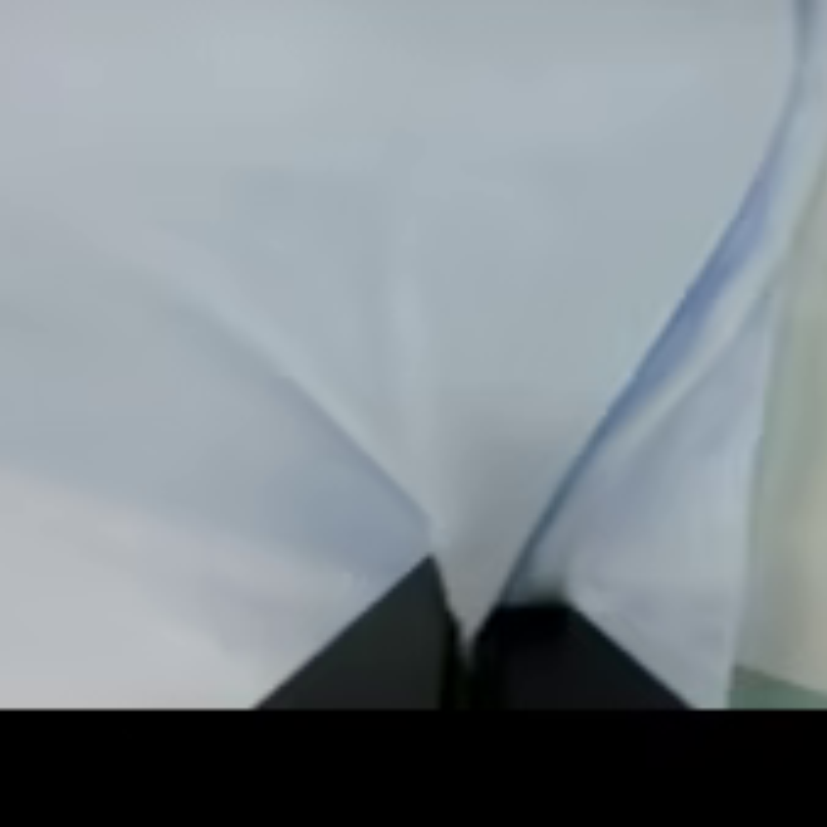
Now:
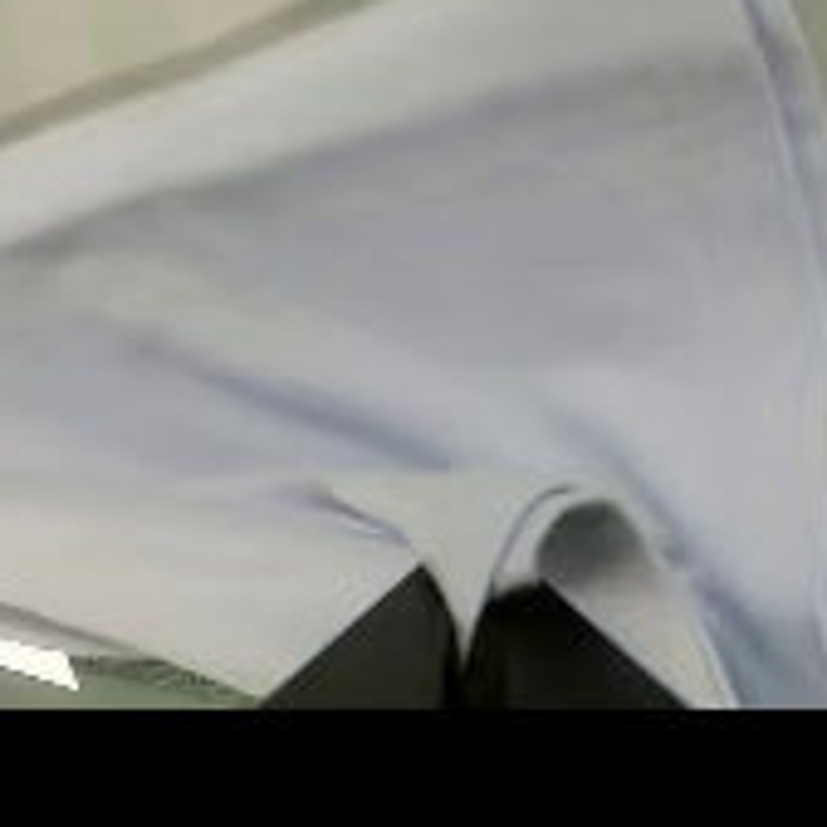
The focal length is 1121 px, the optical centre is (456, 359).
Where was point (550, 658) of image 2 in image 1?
on the gripper
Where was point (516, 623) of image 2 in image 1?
on the gripper
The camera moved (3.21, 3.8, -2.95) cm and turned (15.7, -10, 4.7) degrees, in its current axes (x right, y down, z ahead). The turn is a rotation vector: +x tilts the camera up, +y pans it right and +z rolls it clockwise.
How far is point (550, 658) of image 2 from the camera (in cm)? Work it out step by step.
Same point in image 1: it moves with the camera, so can't triangulate
Depth by eye ≈ 14.5 cm
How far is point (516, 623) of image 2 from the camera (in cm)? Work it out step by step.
Same point in image 1: it moves with the camera, so can't triangulate
Depth by eye ≈ 15.8 cm
